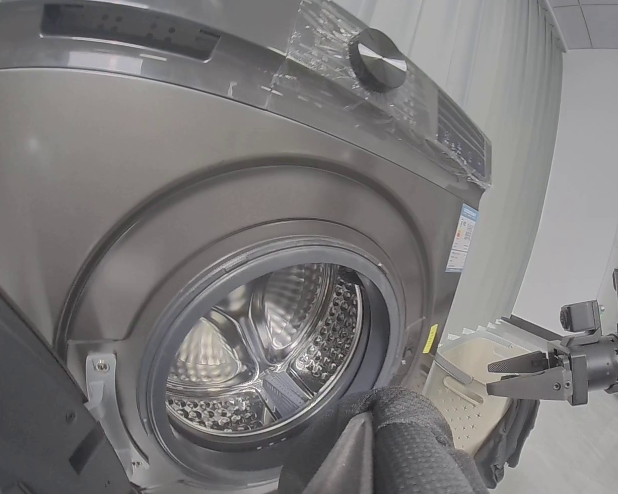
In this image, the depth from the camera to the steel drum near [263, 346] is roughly 22.3 inches.
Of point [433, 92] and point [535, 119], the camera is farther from point [535, 119].
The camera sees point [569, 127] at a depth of 63.2 inches.
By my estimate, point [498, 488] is 16.5 inches from the camera.
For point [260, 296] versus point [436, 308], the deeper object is point [260, 296].
